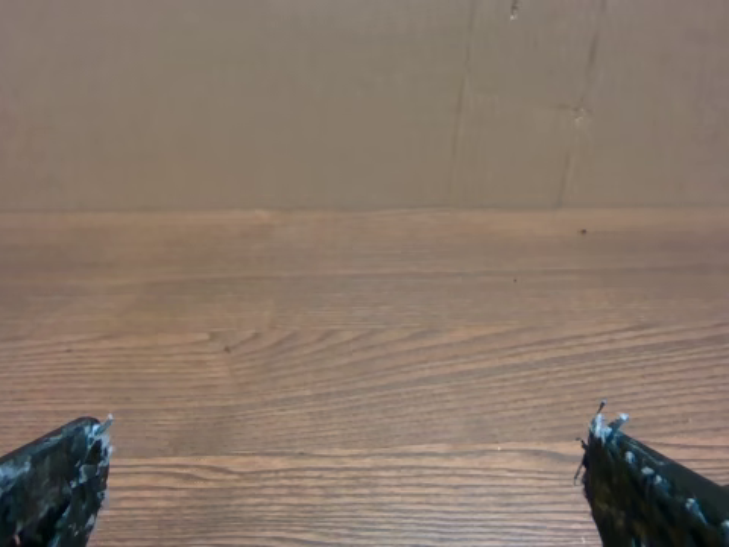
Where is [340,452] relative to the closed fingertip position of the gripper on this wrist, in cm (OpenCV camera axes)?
(-1.1, 7.5, 20.4)

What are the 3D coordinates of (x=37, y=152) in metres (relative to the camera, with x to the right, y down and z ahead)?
(-0.383, -0.141, 0.564)

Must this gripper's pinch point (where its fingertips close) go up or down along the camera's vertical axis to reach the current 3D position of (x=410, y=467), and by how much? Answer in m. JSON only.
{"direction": "down", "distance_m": 0.081}

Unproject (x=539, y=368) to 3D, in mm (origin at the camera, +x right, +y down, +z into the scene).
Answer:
(131, 71, 371)

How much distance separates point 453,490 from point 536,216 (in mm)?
418

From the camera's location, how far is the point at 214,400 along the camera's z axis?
13.17 inches

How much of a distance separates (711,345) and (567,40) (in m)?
0.355

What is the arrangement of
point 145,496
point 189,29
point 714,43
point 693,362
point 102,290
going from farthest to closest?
point 714,43, point 189,29, point 102,290, point 693,362, point 145,496

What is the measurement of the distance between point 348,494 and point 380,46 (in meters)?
0.456

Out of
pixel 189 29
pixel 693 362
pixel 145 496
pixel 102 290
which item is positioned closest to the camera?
pixel 145 496

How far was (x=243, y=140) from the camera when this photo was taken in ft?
1.885

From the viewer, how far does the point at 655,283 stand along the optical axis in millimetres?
481

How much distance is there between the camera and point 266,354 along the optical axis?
1.237 ft

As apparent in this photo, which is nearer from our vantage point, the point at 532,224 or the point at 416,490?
the point at 416,490

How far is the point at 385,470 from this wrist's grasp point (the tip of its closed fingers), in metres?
0.211

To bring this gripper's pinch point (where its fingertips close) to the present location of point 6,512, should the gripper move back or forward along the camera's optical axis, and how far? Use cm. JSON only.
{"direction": "back", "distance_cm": 2.8}

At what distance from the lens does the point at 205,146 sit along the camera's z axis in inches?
22.61

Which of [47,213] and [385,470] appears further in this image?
[47,213]

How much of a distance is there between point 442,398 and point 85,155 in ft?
1.633

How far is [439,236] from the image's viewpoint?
0.560 meters

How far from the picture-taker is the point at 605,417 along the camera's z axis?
33.0 centimetres

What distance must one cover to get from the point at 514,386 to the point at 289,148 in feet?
1.241

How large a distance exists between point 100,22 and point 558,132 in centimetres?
52.6

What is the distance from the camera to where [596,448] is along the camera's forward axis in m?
0.094

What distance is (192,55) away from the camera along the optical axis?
52.7cm

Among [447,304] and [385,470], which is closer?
[385,470]

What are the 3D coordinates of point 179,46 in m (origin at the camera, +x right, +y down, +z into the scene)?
(-0.198, -0.243, 0.522)
